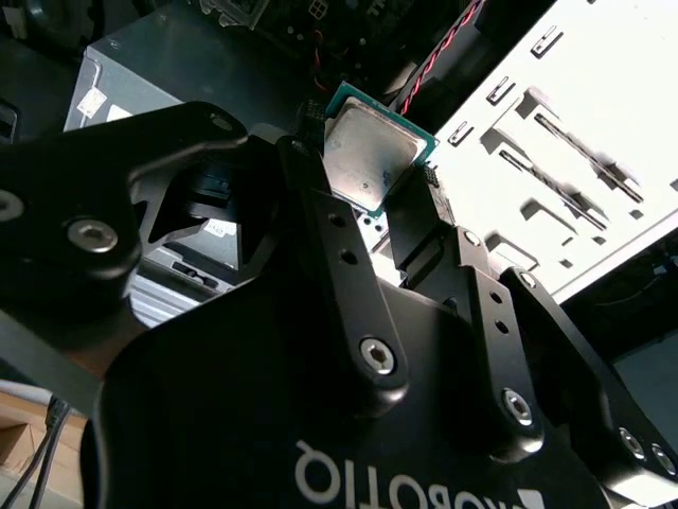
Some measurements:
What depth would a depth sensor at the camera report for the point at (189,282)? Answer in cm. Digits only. 24.4
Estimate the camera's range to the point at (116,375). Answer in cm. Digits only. 6.1
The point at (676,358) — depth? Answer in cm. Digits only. 123.2
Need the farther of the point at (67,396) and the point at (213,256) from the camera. point at (213,256)
